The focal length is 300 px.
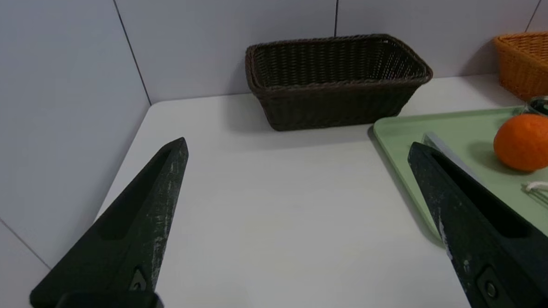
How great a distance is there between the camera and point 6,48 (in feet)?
0.96

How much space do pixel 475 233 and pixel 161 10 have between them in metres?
0.59

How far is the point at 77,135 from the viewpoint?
1.293 ft

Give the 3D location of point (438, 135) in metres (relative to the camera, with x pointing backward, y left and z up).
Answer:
(-0.487, -0.270, 0.029)

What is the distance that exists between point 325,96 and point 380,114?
120 mm

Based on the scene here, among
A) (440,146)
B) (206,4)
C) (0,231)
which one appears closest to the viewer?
(0,231)

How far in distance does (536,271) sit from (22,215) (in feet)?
1.28

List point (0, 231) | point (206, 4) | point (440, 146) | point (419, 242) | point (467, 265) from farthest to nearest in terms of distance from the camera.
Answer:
1. point (206, 4)
2. point (440, 146)
3. point (419, 242)
4. point (0, 231)
5. point (467, 265)

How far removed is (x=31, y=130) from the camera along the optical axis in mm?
315

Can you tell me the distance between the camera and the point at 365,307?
11.24 inches

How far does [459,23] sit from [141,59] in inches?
25.10

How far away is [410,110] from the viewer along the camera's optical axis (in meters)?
0.56

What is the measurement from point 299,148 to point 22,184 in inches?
13.98

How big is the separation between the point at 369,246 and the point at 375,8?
0.45 metres

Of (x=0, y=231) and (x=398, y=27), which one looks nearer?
(x=0, y=231)

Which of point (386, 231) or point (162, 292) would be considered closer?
point (162, 292)

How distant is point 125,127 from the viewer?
532mm

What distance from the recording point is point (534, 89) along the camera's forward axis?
1.754 feet

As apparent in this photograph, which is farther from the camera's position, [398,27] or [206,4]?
[398,27]

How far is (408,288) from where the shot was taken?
0.30 metres

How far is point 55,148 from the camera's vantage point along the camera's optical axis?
1.150ft

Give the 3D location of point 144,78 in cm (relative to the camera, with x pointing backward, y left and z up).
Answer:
(-61.3, 26.6, 15.4)

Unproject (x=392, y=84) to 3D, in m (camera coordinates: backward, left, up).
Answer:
(-0.448, -0.177, 0.103)
